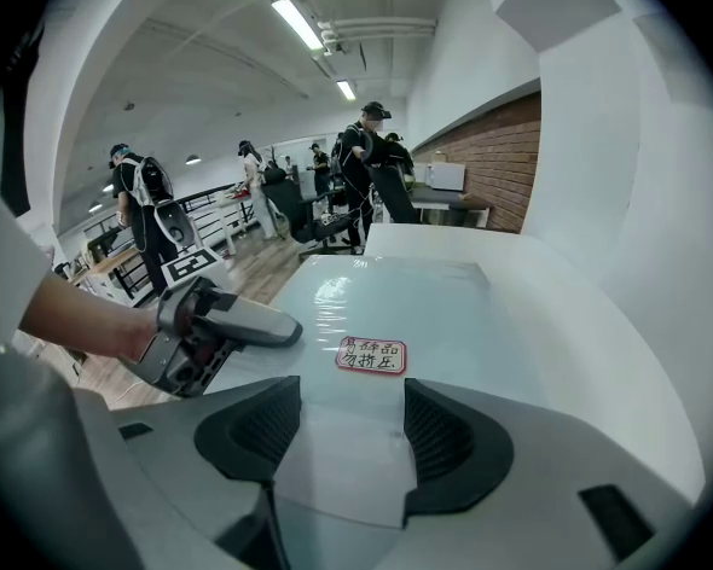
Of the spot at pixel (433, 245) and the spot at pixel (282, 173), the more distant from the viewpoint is the spot at pixel (282, 173).
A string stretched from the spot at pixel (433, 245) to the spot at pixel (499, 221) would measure 1.03 metres.
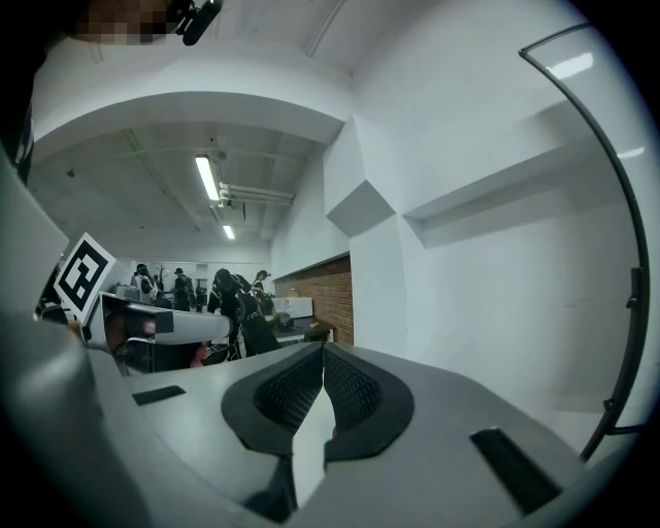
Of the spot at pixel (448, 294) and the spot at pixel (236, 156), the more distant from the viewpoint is the spot at pixel (236, 156).
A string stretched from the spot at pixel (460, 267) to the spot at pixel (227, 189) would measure 3.05 metres.
